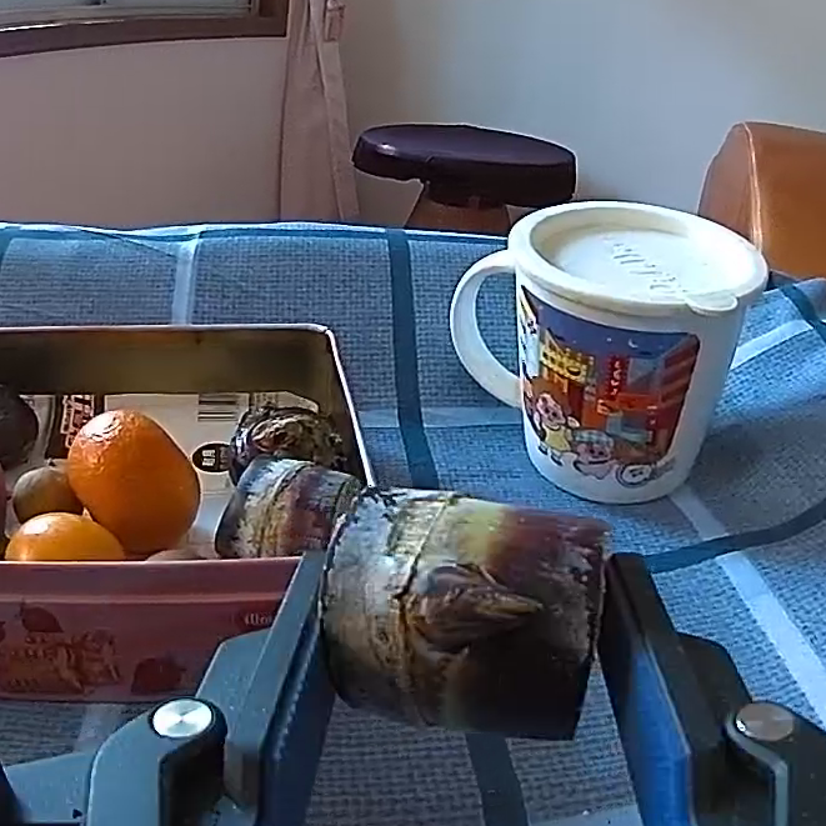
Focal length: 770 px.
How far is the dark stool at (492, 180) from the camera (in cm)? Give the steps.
Actual size ≈ 57.1 cm
Opposite edges: (360, 170), (576, 187)
Size in the image = √((576 − 360)² + (187 − 170)²) = 217 px
Depth = focal length × actual size / size in the image = 770 × 57.1 / 217 = 202.6 cm
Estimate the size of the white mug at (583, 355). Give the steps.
Actual size ≈ 12.3 cm
Opposite edges: (538, 470), (643, 205)
Size in the image = √((643 − 538)² + (470 − 205)²) = 285 px
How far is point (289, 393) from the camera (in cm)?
32.6
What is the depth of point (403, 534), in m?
0.103
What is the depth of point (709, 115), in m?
2.189
